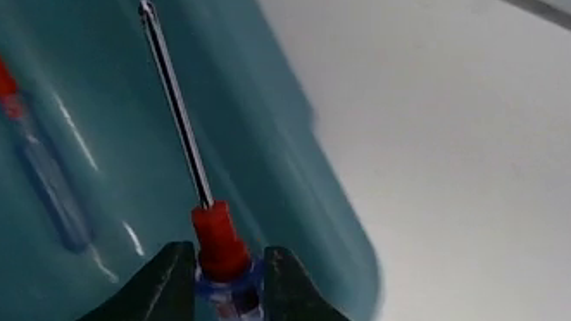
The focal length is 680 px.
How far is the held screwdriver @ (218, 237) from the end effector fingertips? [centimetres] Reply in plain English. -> The gap between the jaw tips and the held screwdriver @ (218, 237) is about 1.3 centimetres.
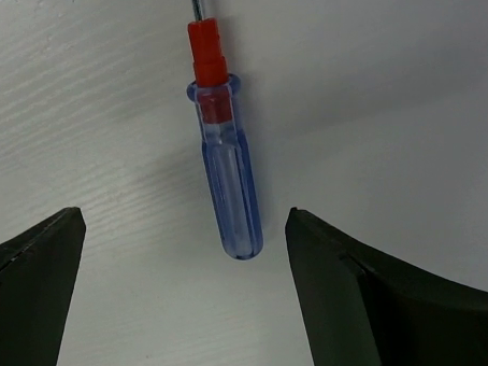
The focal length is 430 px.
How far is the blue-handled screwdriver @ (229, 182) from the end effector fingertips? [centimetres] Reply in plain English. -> The gap between the jaw tips and the blue-handled screwdriver @ (229, 182) is about 3.1 centimetres.
